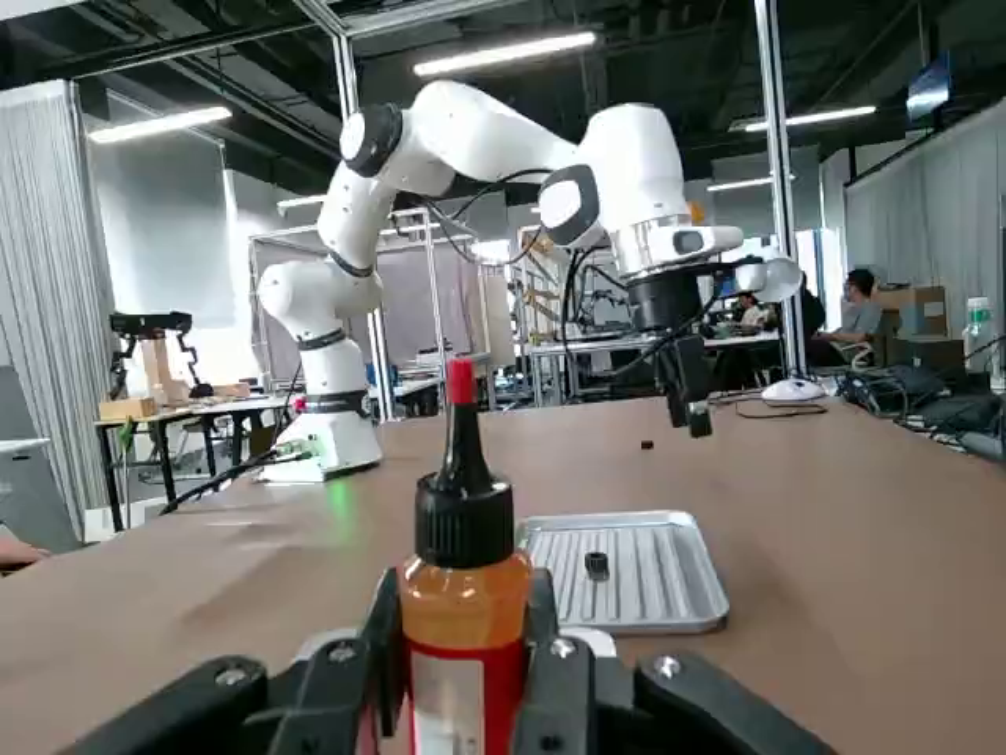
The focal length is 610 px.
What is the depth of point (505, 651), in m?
0.125
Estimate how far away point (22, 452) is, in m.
2.434
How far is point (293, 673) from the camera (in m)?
0.109
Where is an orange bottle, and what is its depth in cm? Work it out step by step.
Pixel: (466, 581)
Edges: (412, 557), (527, 557)
Apparent size = 527 - 412 = 115 px
Actual size: about 2.5 cm
Distance = focal length * actual size / apparent size = 610 * 2.5 / 115 = 13.3 cm
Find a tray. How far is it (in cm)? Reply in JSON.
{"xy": [662, 589], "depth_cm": 51.8}
